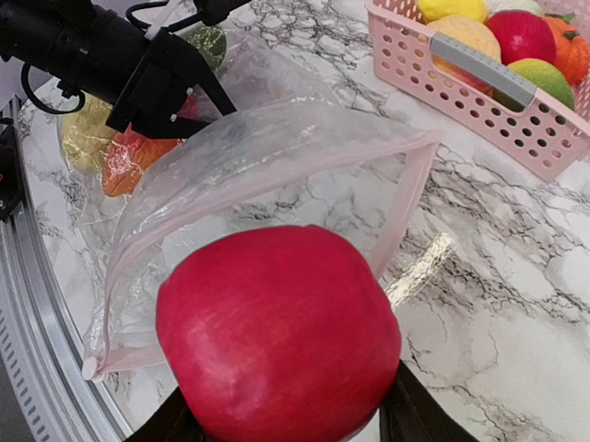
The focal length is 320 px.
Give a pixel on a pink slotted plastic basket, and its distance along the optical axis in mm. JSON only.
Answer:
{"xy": [489, 102], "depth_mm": 197}

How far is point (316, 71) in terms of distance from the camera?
29.2 cm

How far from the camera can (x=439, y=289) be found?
197 millimetres

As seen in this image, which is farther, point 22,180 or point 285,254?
point 22,180

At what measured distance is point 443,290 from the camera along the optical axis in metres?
0.196

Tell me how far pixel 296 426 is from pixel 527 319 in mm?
207

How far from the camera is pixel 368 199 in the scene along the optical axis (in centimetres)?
23.1

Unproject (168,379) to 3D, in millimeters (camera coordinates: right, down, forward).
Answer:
(-88, 118, 201)

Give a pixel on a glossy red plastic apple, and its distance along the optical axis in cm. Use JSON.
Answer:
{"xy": [277, 336], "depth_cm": 6.4}

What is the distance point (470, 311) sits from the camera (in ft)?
0.613

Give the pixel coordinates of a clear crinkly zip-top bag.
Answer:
(277, 157)

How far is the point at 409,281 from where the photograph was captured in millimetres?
203

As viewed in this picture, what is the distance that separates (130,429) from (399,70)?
371 mm

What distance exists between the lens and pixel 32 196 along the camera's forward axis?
30.0 cm

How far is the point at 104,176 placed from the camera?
23.9 cm

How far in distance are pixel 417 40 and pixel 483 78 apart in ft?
0.196

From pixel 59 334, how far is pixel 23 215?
0.170 m

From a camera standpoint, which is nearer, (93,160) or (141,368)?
(141,368)

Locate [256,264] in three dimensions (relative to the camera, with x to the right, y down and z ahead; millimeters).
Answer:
(-8, 11, 75)

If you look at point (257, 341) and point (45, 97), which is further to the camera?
point (45, 97)
